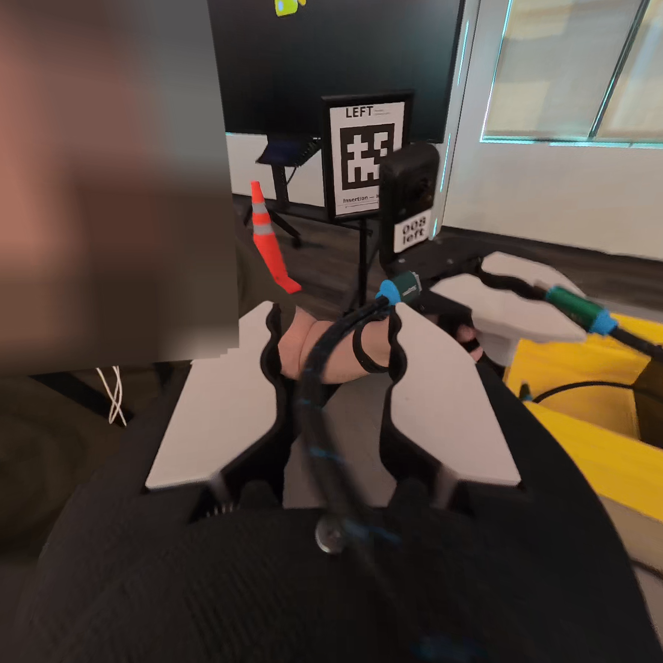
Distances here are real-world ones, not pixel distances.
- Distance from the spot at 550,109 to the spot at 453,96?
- 0.67 m
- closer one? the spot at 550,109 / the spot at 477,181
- the spot at 550,109
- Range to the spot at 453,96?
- 2.09 m
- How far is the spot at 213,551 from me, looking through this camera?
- 0.05 m
